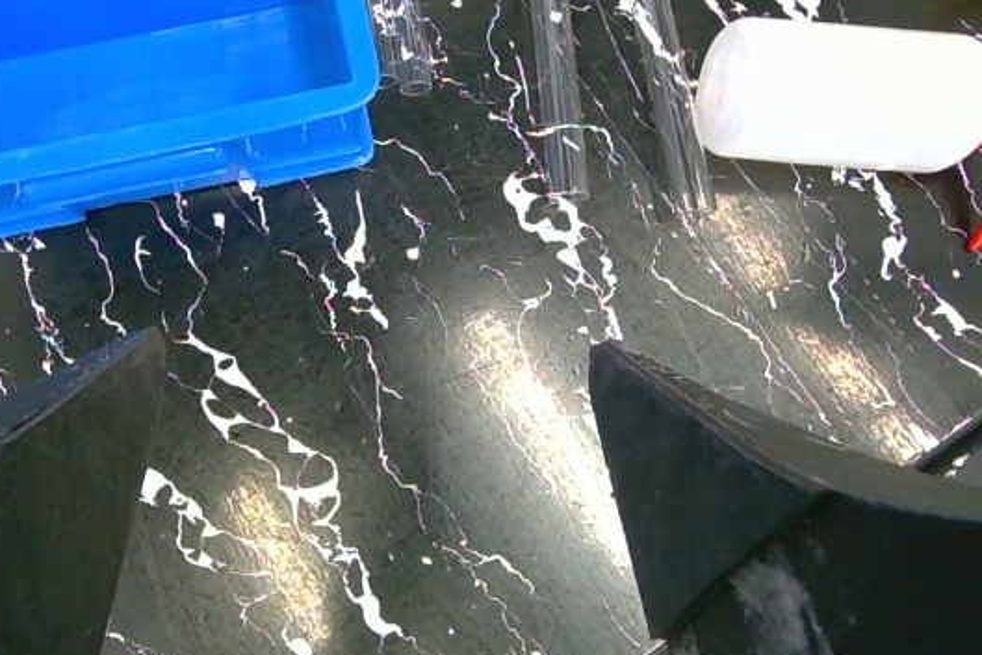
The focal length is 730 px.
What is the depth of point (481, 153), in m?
0.339
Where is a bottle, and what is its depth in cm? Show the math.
Location: (880, 99)
Opposite edges: (834, 165), (846, 24)
Apparent span = √((846 − 834)² + (165 − 24)²) = 142 px
Actual span ≈ 5.8 cm
Depth = focal length × actual span ÷ apparent span = 730 × 5.8 ÷ 142 = 29.8 cm
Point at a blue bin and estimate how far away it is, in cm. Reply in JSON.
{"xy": [80, 10], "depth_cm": 31.5}
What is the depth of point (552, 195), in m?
0.335
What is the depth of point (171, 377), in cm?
32.1
